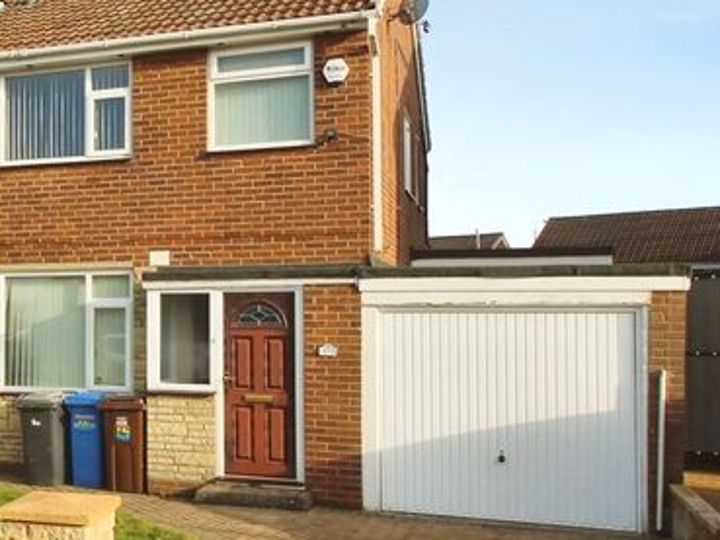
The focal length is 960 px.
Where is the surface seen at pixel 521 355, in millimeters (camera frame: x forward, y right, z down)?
(9988, 1486, 836)

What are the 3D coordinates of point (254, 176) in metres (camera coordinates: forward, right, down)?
(11.42, -1.27, -1.11)

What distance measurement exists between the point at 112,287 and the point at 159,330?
1114 mm

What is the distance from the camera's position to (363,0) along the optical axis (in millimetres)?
11365

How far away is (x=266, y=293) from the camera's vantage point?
35.1 feet

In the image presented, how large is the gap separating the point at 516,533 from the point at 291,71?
5635 mm

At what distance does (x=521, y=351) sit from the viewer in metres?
9.99

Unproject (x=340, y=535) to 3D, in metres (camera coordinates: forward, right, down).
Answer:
(8.88, -0.22, 2.40)

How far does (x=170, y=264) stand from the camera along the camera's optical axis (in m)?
11.5

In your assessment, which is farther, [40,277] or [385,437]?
[40,277]

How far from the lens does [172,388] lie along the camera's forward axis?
1082 centimetres

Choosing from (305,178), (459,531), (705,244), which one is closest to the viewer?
(459,531)

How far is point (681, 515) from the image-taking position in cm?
937

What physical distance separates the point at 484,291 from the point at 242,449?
3.12 metres

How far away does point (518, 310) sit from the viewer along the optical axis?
1000 centimetres

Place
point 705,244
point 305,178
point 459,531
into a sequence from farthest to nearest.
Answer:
point 705,244 > point 305,178 > point 459,531

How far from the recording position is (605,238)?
4008 cm

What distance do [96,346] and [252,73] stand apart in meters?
3.89

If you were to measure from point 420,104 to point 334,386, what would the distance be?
34.1 feet

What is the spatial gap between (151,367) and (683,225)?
3195 cm

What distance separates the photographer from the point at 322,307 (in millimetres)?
10352

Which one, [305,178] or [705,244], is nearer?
[305,178]
